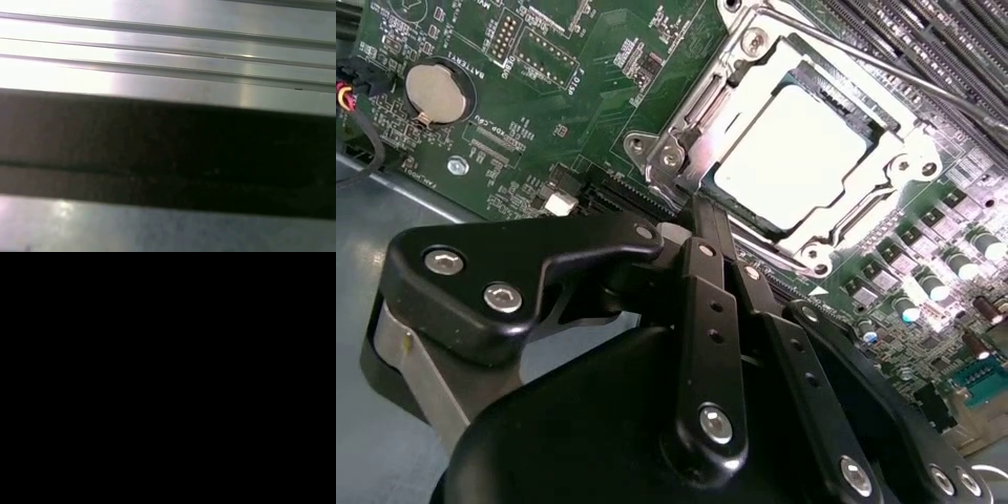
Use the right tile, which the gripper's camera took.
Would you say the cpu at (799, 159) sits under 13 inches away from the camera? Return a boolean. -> True
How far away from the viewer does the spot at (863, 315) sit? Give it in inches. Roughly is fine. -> 8 inches
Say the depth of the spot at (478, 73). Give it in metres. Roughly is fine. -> 0.14 metres
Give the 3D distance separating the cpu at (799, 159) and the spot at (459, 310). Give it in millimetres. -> 120 millimetres
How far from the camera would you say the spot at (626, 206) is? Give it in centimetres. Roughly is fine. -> 16 centimetres
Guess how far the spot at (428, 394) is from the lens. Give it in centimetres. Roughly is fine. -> 7 centimetres
